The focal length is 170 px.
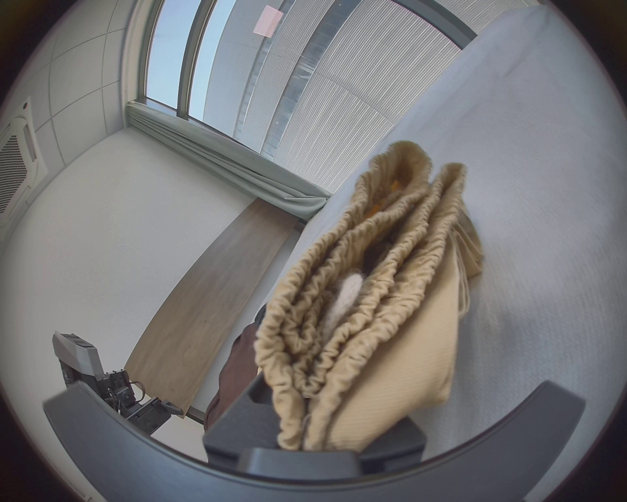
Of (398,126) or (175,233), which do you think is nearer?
(398,126)

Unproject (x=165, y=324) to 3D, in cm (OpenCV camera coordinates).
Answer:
(-75.3, 37.1, 66.1)

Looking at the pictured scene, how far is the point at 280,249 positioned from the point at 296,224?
0.282 m

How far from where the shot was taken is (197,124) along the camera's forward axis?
1086 millimetres

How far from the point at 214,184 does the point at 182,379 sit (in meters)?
1.358

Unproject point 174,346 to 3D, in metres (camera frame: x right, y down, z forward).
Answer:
(-0.685, 0.473, 0.629)

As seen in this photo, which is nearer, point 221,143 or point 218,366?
point 218,366

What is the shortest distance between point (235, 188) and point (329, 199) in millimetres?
804

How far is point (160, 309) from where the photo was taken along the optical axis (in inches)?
26.79

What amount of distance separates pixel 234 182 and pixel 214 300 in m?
0.870

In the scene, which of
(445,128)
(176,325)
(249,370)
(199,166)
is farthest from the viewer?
(199,166)

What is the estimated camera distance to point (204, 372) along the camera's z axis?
0.636 meters

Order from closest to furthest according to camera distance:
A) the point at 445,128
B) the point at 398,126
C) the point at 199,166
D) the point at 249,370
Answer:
the point at 445,128 → the point at 249,370 → the point at 398,126 → the point at 199,166

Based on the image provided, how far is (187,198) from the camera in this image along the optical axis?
106.8 cm

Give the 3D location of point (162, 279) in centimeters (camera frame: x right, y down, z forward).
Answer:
(-85.3, 16.0, 76.2)

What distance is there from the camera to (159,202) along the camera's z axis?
37.39 inches

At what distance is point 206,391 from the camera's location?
0.613m

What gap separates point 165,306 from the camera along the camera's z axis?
0.702m

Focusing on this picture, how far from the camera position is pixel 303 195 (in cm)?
116.8

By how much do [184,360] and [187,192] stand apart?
45.14 inches

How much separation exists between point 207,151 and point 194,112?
21.71 inches

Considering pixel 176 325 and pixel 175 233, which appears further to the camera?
pixel 175 233

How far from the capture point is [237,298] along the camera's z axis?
0.896 m
